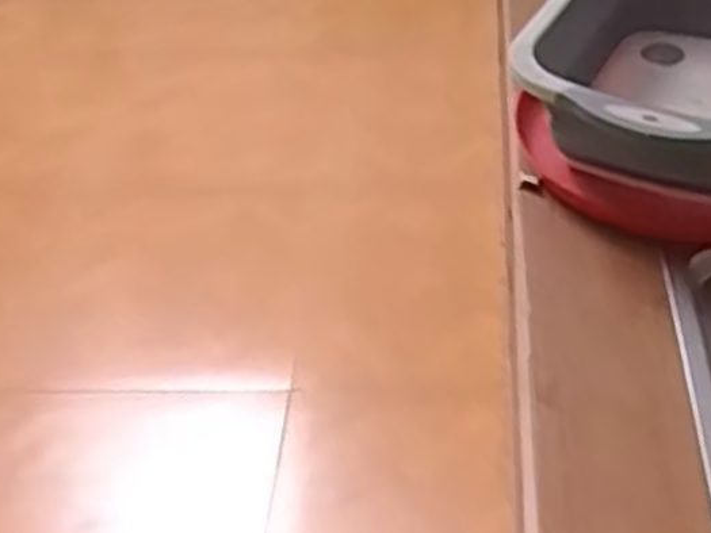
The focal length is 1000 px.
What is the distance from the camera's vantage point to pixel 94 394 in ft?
6.152

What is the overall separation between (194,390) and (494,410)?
571mm

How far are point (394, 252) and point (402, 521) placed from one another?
2.129ft

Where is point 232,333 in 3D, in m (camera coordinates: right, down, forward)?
(-0.254, 0.139, 2.094)

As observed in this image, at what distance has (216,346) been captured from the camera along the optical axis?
1.976m

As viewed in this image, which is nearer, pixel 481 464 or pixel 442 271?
pixel 481 464

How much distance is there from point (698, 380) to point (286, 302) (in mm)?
1465

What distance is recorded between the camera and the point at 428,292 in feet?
6.425

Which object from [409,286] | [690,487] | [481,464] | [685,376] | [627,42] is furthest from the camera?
[409,286]

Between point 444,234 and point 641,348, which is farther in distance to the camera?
point 444,234

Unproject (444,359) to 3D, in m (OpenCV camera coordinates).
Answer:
(0.162, 0.168, 1.797)

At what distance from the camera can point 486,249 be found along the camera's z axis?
198.9 cm

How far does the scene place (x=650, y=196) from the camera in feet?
2.788

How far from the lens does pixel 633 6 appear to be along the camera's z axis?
926 millimetres

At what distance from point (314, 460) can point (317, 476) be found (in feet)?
0.107

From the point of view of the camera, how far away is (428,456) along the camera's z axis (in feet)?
5.472

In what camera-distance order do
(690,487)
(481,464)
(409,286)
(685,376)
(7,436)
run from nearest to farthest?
(690,487) → (685,376) → (481,464) → (7,436) → (409,286)

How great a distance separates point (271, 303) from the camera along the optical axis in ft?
7.045

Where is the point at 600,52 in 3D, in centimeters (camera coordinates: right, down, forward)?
(23.3, -20.4, 93.5)

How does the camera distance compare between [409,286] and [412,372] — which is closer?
[412,372]

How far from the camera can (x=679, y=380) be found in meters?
0.714

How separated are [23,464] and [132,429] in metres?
0.191

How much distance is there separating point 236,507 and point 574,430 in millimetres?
1105
